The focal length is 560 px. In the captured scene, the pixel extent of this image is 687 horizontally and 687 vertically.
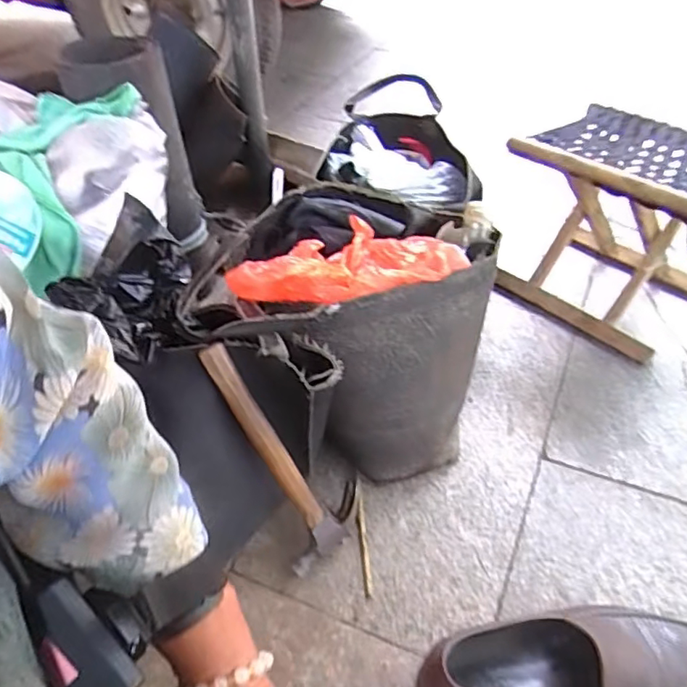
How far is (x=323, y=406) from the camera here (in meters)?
0.566

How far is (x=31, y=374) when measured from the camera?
0.859 feet

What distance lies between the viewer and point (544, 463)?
71.3cm

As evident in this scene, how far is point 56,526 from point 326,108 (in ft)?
5.719

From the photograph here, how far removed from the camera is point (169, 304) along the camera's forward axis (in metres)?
0.584

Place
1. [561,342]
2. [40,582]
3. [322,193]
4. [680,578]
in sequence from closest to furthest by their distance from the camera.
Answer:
1. [40,582]
2. [680,578]
3. [322,193]
4. [561,342]

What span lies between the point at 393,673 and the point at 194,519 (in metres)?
0.360

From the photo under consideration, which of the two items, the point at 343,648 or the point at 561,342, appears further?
the point at 561,342

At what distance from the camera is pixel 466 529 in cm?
65.6

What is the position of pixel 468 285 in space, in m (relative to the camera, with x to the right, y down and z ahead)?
(0.147, -0.067, 0.648)

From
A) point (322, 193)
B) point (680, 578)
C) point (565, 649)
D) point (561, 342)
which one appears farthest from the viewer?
point (561, 342)

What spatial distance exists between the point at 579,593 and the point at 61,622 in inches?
20.68

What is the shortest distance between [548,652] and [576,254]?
72.8 centimetres

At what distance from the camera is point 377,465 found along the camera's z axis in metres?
0.681

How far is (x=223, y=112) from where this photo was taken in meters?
1.173

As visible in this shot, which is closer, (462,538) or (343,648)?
(343,648)

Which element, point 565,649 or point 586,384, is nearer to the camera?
point 565,649

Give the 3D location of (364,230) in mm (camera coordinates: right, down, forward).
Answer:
(27, -136, 684)

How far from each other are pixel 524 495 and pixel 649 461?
17.4 cm

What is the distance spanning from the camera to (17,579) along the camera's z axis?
28.5 cm

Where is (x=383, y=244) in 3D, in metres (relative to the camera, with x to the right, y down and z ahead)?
(0.050, -0.119, 0.687)

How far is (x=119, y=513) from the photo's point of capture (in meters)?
0.284

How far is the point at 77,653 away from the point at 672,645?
1.690 feet
